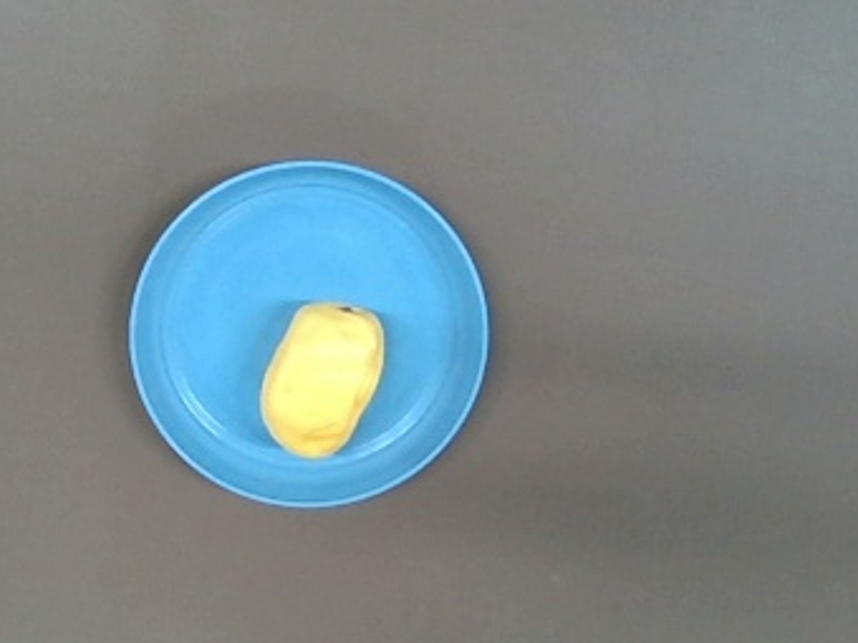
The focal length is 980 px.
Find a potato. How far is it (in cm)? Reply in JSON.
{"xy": [324, 379], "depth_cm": 51.8}
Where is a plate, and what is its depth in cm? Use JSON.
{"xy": [190, 316], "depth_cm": 55.3}
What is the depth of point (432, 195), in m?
0.539
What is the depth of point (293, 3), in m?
0.513
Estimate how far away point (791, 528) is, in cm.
58.8
